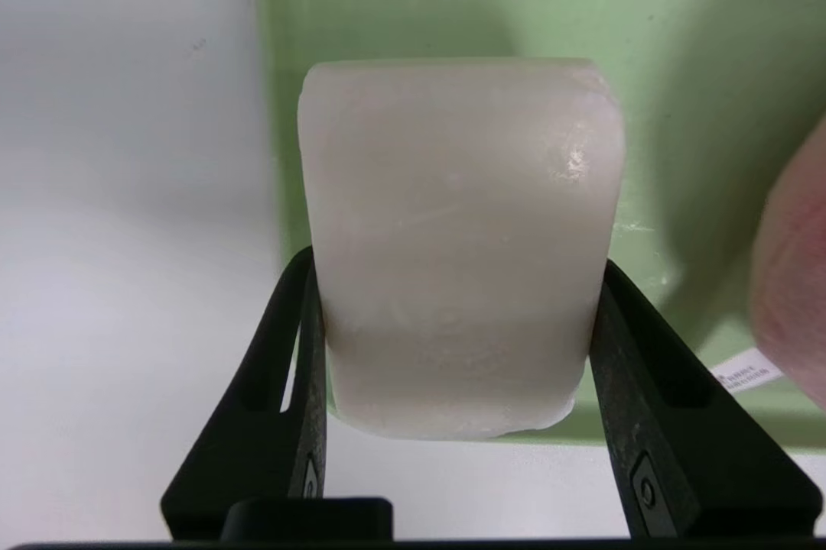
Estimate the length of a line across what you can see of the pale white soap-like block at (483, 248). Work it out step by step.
Actual span ≈ 6.3 cm
Edge pixels: (313, 251), (608, 246)
Span in the image = √((608 − 313)² + (251 − 246)²) = 295 px
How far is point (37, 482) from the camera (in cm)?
20.1
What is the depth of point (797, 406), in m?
0.17
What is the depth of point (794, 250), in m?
0.10
